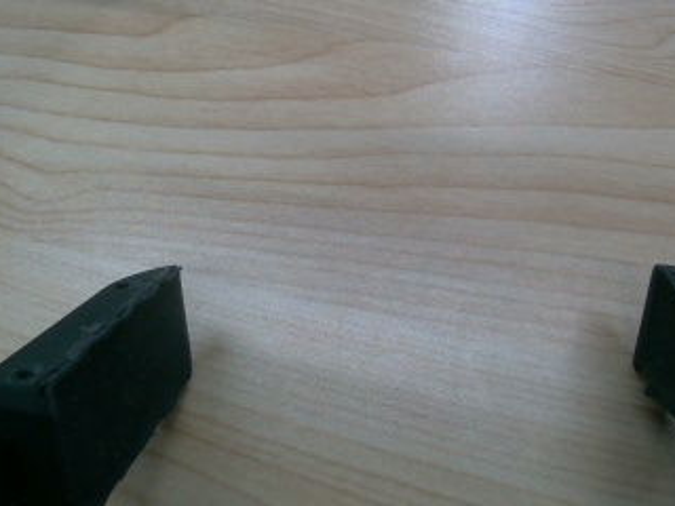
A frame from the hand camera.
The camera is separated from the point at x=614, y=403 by 9 cm.
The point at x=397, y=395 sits 9 cm from the camera.
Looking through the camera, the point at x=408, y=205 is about 11 cm away.
